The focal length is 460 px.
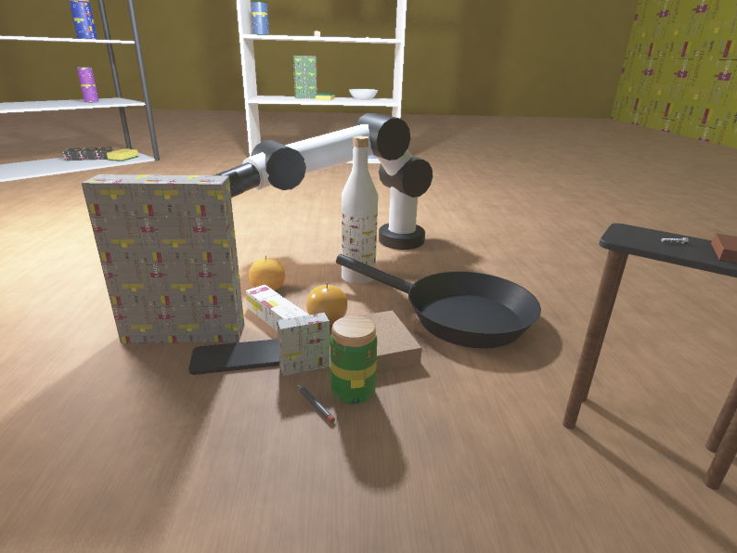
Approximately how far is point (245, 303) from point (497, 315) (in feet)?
1.602

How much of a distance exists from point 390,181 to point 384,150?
11.6 cm

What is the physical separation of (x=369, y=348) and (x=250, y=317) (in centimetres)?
33.0

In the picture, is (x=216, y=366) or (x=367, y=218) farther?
(x=367, y=218)

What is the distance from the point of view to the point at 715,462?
0.530 meters

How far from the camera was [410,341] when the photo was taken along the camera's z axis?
744 mm

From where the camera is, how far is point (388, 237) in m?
1.179

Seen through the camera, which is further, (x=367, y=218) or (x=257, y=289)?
(x=367, y=218)

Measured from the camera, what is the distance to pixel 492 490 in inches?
20.89

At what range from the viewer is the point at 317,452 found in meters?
0.575

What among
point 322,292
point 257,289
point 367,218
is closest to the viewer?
point 322,292

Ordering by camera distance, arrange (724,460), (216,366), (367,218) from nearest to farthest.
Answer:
(724,460), (216,366), (367,218)

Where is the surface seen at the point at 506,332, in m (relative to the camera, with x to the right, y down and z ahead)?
(0.224, 0.091, 0.753)

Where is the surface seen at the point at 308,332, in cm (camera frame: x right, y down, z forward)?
(-8.9, 8.4, 69.1)

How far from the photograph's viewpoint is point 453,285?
95.8 cm

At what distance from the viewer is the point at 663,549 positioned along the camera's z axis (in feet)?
1.545

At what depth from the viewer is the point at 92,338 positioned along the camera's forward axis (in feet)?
2.585

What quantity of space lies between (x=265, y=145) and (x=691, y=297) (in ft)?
3.209

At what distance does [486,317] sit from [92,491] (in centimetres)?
66.2

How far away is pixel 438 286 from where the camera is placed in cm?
94.8

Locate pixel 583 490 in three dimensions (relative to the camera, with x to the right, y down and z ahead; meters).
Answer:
(0.248, 0.247, 0.534)

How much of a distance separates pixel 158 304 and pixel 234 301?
0.122 m

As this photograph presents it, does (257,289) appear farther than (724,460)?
Yes
